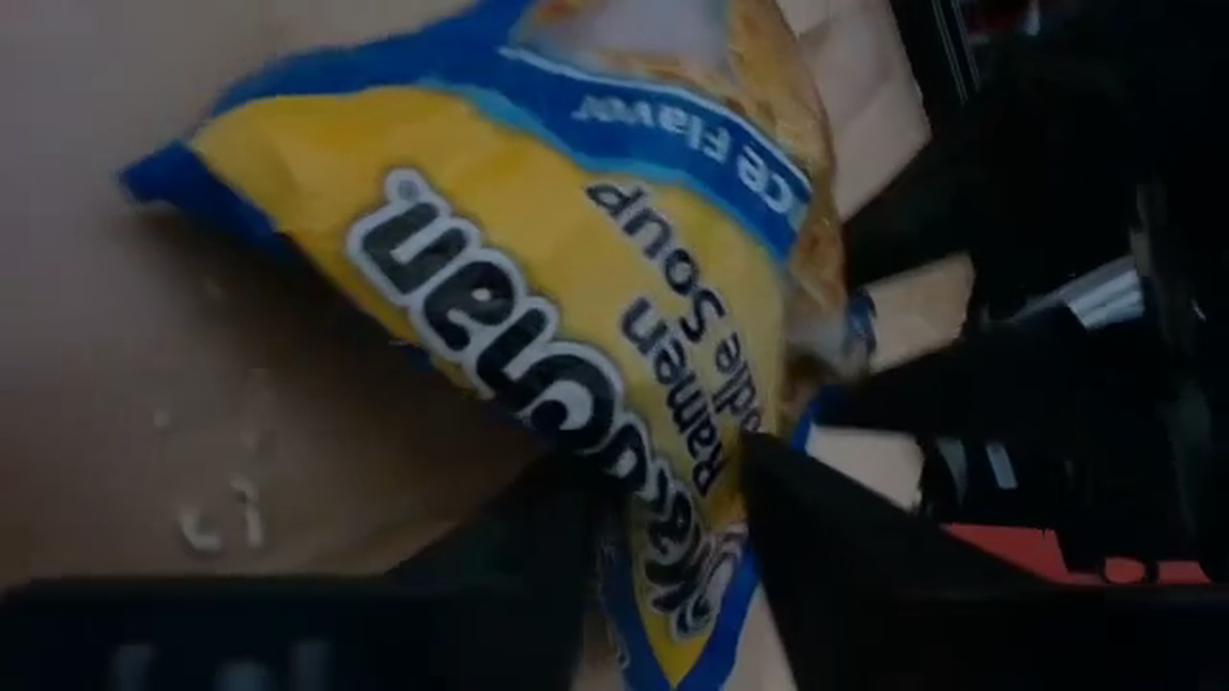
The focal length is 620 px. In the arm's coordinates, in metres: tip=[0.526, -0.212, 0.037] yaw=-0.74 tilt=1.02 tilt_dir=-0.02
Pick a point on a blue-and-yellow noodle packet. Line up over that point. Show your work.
Blue-and-yellow noodle packet: at (540, 169)
Spot straight below the gripper: (569, 466)
Offset right in the picture: about -0.042 m
Offset up in the picture: about 0.034 m
Picture right, in the arm's axes = (cos(yaw), sin(yaw)) = (cos(-0.74), sin(-0.74)) = (0.738, -0.674)
Picture up, in the arm's axes = (-sin(yaw), cos(yaw)) = (0.674, 0.738)
Move = offset right * picture right + offset up * picture up = -0.042 * (0.738, -0.674) + 0.034 * (0.674, 0.738) = (-0.008, 0.053) m
Goal = tip + move = (0.526, -0.212) + (-0.008, 0.053) = (0.518, -0.159) m
Length of the move = sqrt((-0.008)^2 + 0.053^2) = 0.054 m
Lined up before moving (within 0.02 m)? 0.054 >= 0.02, so no
